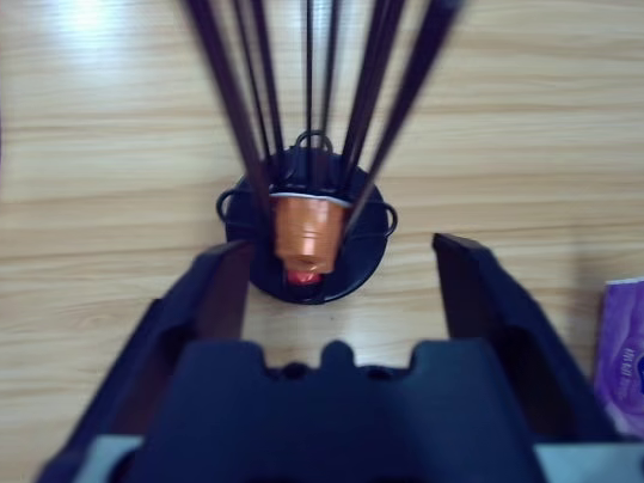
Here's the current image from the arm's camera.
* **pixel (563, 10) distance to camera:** 31.4 cm
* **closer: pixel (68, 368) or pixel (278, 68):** pixel (68, 368)
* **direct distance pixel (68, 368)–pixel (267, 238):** 14.4 cm
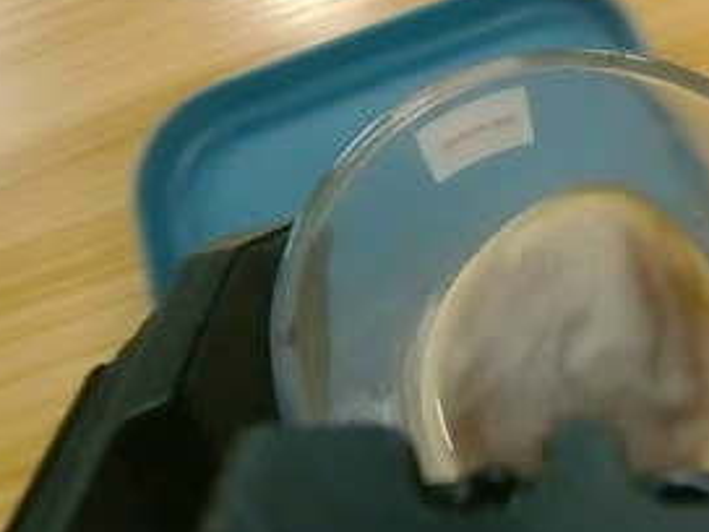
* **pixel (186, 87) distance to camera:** 29.3 cm
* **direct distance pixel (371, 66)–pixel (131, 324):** 11.4 cm
